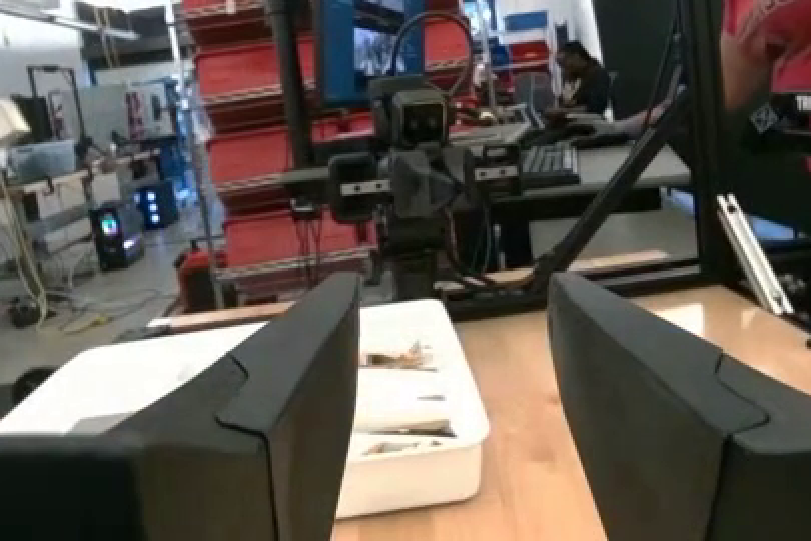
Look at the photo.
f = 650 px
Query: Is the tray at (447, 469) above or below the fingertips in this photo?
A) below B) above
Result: A
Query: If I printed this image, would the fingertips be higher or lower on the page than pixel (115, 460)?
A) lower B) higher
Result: B
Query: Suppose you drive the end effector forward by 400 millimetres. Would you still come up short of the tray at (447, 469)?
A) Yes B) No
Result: B
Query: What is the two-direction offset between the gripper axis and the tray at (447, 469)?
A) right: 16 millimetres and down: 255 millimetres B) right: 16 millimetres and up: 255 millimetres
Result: A
